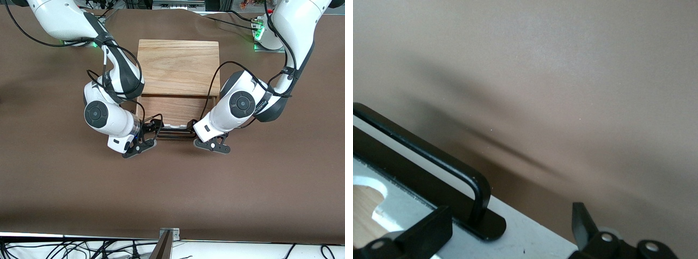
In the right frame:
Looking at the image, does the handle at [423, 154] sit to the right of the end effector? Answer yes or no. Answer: no
